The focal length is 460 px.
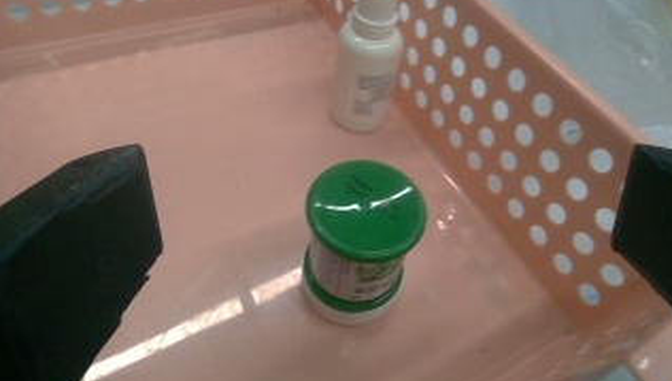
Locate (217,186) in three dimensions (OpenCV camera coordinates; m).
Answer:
(-0.054, -0.002, 0.216)

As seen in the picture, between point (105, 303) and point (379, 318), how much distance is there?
12.8 cm

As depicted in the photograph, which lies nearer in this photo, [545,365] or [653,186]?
[653,186]

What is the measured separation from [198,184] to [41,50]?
12.8cm

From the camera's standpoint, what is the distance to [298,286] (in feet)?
0.621

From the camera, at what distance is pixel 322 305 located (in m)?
0.173

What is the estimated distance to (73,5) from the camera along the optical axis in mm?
254

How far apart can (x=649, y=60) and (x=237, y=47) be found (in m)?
0.280

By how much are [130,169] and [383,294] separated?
0.358 ft

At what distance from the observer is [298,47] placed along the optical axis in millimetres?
283

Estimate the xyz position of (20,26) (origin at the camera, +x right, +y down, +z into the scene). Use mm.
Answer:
(-164, -85, 249)

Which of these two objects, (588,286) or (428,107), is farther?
(428,107)

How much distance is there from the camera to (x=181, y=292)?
184mm

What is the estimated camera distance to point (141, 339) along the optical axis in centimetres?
17.2

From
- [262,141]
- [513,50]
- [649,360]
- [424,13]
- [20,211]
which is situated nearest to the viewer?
[20,211]

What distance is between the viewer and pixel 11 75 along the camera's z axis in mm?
247

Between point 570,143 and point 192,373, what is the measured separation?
15.9cm

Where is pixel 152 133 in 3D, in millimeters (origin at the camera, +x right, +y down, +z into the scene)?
(-90, -28, 233)

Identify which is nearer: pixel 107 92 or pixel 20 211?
pixel 20 211

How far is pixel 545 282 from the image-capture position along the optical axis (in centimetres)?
19.2

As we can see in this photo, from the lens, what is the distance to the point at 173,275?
0.188m

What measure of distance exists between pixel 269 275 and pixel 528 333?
4.29 inches

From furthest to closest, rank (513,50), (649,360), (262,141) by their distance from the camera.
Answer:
(262,141) > (513,50) > (649,360)
